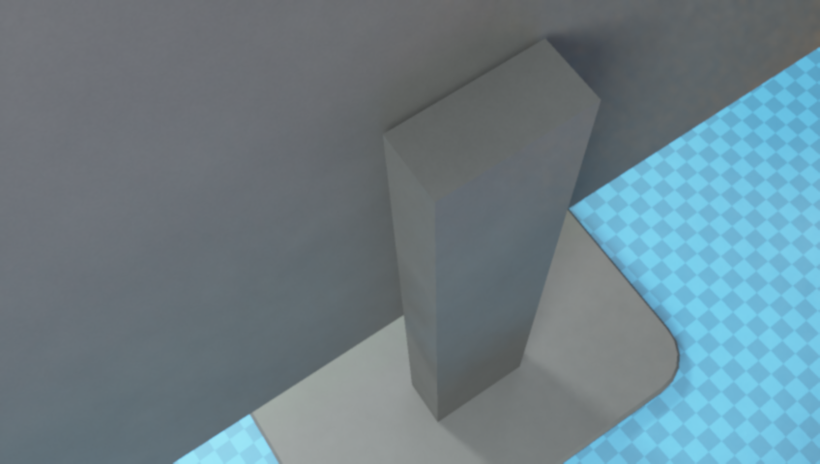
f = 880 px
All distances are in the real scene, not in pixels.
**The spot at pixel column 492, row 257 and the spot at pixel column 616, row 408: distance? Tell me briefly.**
Straight line: 8.5 inches.

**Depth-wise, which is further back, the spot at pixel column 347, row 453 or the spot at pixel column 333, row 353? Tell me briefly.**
The spot at pixel column 347, row 453, by depth.

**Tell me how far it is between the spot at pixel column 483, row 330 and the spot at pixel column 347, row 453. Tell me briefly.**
About 5.5 inches apart.

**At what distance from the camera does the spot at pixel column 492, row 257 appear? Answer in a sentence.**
It's 11.8 inches away.

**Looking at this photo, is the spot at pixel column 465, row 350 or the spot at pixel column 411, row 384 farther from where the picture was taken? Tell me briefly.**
Farther: the spot at pixel column 411, row 384

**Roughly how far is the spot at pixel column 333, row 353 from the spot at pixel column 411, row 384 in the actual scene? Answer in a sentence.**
That's roughly 5.0 inches.

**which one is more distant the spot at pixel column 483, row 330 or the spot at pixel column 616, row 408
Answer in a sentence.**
The spot at pixel column 616, row 408 sits farther back.

